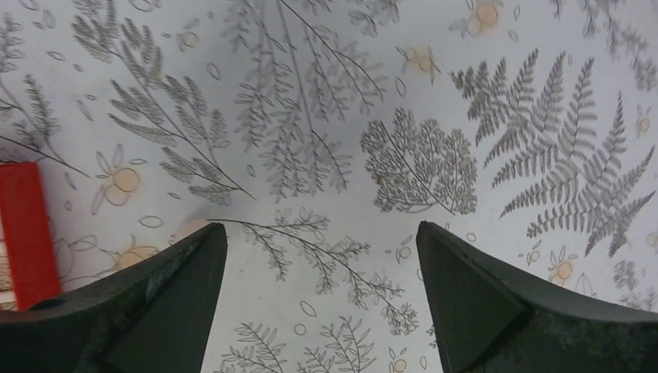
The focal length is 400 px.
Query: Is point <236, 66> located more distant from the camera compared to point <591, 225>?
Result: No.
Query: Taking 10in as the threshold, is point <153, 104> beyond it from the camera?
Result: No.
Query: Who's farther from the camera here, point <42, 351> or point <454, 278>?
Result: Point <454, 278>.
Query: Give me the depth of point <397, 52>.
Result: 7.7in.
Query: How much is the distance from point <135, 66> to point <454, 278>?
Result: 6.0in.
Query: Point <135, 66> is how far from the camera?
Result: 6.6in.
